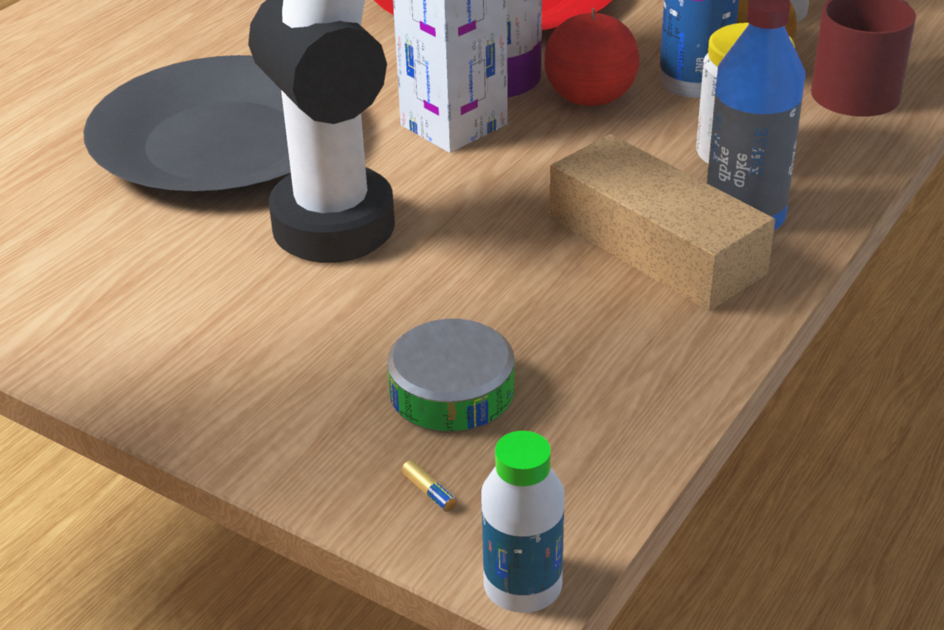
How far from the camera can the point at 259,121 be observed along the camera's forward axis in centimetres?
125.7

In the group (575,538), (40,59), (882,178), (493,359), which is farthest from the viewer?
(40,59)

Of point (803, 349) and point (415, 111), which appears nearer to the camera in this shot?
point (803, 349)

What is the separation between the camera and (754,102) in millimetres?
1041

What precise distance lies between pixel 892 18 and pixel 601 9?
0.29 meters

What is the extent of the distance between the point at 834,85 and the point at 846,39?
0.05 meters

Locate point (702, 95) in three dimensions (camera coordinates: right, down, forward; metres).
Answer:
(0.188, -0.179, 1.163)

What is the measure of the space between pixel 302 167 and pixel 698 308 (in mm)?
311

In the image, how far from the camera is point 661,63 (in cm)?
129.1

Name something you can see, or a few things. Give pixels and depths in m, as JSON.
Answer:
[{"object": "can", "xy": [451, 375], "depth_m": 0.933}, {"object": "mug", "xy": [862, 57], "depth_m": 1.214}]

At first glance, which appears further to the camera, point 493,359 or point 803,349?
point 803,349

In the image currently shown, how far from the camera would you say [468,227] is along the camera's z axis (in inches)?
44.41

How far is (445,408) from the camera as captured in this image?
0.92 m

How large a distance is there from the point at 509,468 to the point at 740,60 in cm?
42.1

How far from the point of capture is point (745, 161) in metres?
1.07

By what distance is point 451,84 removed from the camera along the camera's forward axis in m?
1.18

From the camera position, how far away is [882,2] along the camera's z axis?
4.125 feet

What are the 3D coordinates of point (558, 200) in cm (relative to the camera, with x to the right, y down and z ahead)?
(6.8, -9.0, 111.5)
